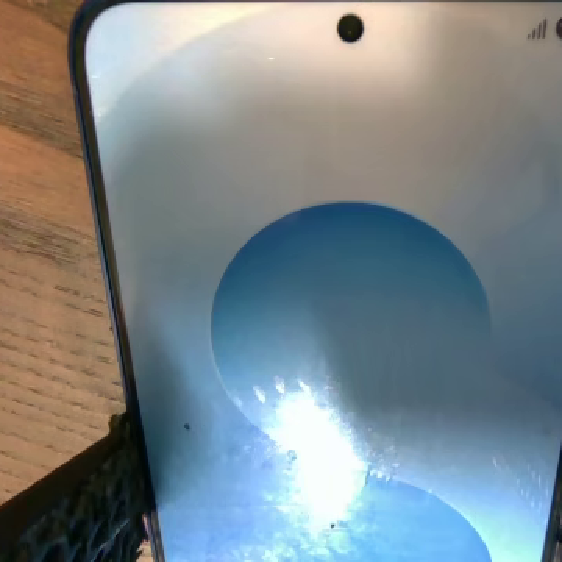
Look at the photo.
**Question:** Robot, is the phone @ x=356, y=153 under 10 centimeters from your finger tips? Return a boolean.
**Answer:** True

